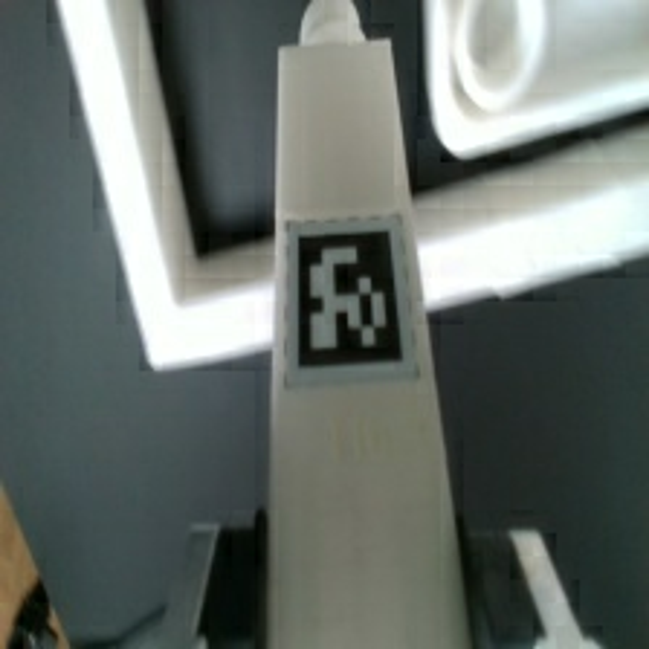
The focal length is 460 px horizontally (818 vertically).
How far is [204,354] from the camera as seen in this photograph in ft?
0.763

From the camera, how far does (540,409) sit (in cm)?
26.4

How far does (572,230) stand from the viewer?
0.655 ft

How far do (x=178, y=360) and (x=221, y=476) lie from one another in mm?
80

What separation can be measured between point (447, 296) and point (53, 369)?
0.780 ft

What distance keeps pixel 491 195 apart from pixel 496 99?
0.117ft

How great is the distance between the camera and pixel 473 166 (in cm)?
22.6

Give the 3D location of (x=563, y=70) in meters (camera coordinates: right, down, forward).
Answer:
(0.101, -0.060, 0.197)

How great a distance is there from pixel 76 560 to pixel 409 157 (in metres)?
0.286

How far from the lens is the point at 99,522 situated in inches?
12.62

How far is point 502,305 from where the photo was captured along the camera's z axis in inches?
9.73

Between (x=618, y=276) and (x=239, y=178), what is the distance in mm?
199

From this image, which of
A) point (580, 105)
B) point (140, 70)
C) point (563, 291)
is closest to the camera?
point (580, 105)

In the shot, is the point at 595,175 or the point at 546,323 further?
the point at 546,323

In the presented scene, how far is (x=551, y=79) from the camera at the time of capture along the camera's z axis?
0.629ft

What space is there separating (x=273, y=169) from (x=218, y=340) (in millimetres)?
57

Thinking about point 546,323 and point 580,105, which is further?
point 546,323

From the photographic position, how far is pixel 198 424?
289mm

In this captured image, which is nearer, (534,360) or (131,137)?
(131,137)

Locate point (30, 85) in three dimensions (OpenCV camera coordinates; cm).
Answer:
(-15.2, -6.7, 23.3)

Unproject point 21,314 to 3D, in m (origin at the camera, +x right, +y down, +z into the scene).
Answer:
(-0.183, -0.002, 0.274)

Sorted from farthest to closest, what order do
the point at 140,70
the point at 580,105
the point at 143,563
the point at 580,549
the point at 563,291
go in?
the point at 143,563 > the point at 580,549 > the point at 563,291 > the point at 140,70 > the point at 580,105

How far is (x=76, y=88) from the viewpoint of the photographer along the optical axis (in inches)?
9.12
